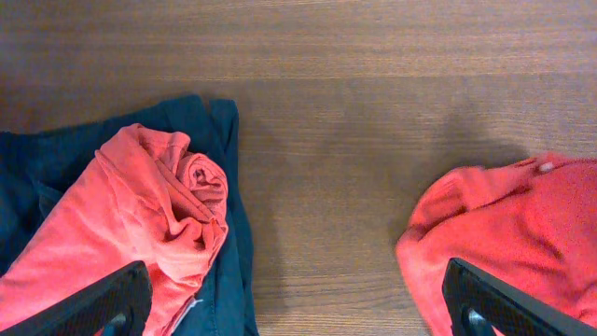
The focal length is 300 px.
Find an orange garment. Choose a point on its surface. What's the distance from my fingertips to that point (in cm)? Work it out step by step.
Where the fingertips would meet: at (296, 275), depth ≈ 9.5 cm
Orange garment: at (140, 211), depth ≈ 25.4 cm
Ahead = object depth - fingertip depth = 25.4 - 9.5 = 15.9 cm
Right of the fingertips ≈ -13.3 cm
Down from the fingertips ≈ 0.2 cm
Distance = √(ahead² + right² + down²) = √(15.9² + (-13.3)² + 0.2²) = 20.7 cm
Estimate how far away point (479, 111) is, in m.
0.37
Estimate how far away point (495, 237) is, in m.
0.28
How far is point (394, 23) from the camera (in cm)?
40.8
